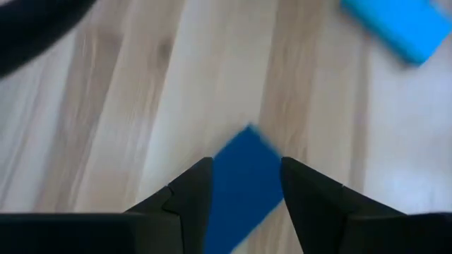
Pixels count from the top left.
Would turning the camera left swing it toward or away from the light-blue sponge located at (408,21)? away from
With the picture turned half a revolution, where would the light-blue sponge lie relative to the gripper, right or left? left
